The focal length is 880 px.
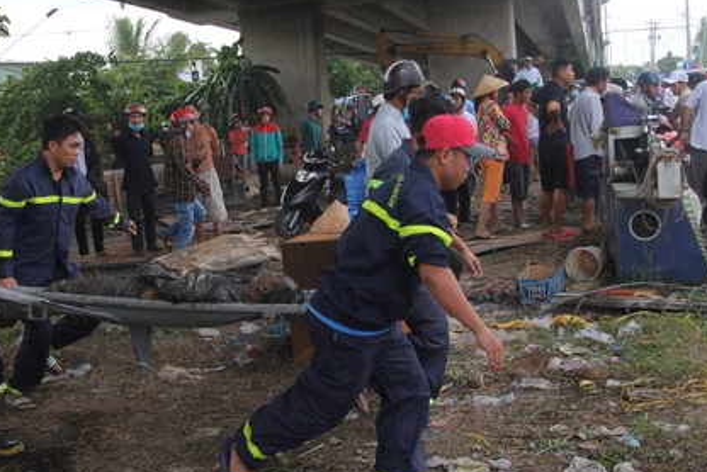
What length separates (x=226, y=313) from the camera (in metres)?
4.17

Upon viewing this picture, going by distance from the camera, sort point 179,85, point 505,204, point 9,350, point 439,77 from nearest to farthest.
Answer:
point 9,350, point 505,204, point 439,77, point 179,85

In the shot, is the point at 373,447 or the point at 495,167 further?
the point at 495,167

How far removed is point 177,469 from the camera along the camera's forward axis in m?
4.12

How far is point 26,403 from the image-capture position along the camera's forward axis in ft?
17.0

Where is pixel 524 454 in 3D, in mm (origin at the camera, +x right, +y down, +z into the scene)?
(766, 984, 4081)

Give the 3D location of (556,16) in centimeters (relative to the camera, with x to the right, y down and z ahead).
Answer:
(744, -811, 3266)

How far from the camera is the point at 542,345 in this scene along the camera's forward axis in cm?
573

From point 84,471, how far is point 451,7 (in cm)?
1657

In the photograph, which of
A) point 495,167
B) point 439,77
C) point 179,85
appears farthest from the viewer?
point 179,85

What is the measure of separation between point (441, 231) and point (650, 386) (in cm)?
216

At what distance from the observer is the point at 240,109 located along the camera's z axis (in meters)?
18.4

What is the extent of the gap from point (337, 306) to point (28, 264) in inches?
85.1

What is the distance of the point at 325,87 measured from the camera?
2006 centimetres

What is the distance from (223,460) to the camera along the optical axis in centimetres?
372

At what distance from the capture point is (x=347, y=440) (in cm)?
434

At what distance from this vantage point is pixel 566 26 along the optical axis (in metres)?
35.9

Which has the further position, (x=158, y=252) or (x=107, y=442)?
(x=158, y=252)

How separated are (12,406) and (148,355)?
1233mm

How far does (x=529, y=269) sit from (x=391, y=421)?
4143mm

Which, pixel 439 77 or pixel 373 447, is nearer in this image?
pixel 373 447

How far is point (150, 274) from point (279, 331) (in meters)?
1.17

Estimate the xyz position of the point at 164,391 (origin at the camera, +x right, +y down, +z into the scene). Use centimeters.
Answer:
(-115, 95, 531)
